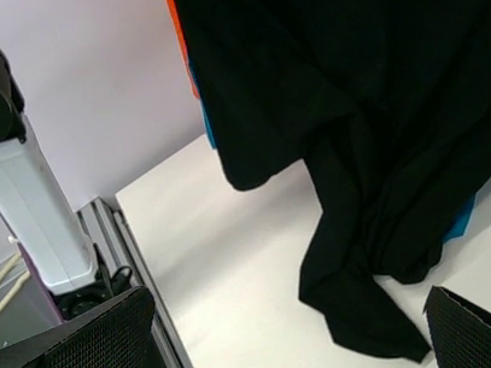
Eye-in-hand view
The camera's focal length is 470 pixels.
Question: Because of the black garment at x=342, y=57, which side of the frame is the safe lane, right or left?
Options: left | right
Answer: left

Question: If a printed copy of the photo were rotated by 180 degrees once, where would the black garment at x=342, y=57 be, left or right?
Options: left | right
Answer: left

